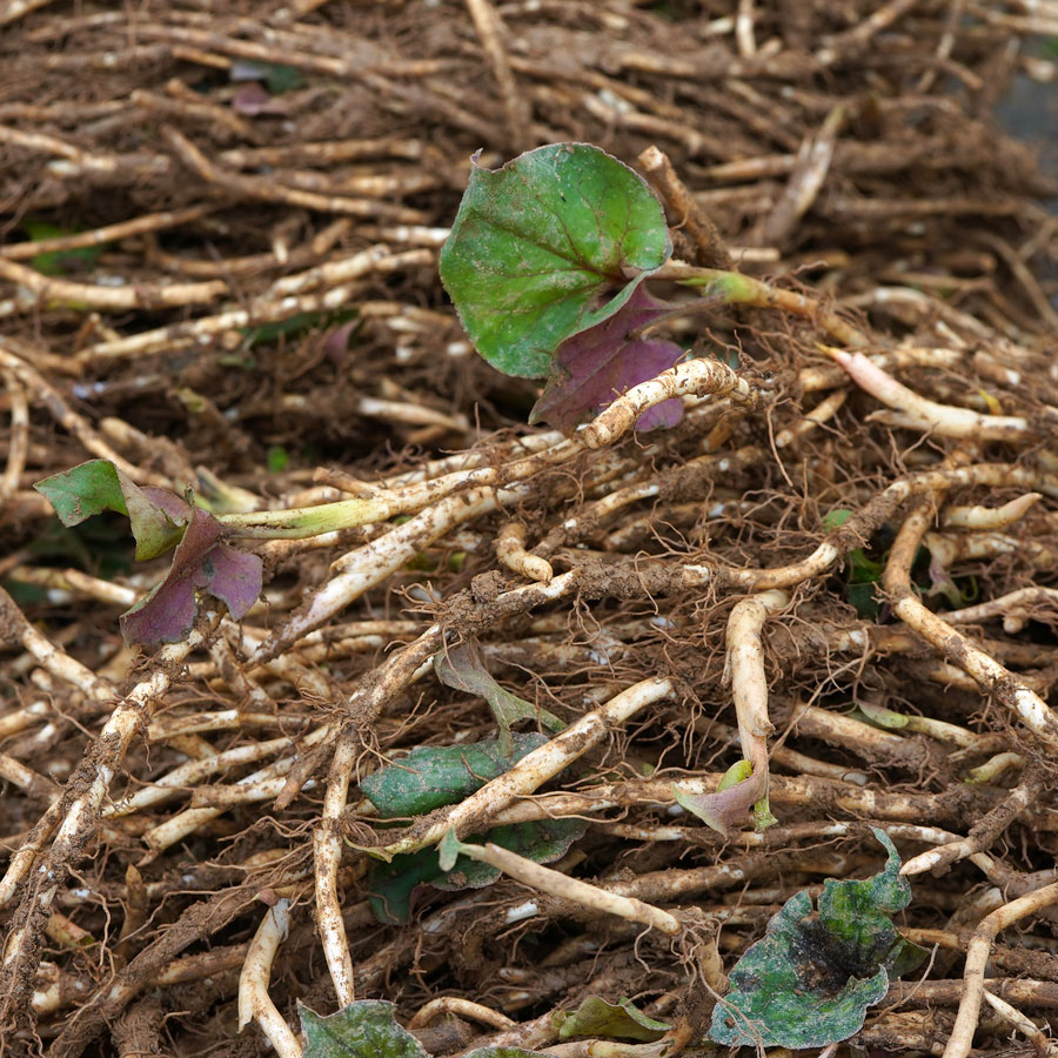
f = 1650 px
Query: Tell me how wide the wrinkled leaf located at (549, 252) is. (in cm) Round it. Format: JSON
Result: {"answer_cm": 6}
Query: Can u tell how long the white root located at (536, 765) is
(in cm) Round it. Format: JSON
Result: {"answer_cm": 8}
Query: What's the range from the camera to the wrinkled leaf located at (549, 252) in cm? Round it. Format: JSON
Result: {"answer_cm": 41}
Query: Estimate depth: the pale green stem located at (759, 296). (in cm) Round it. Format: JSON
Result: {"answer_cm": 44}
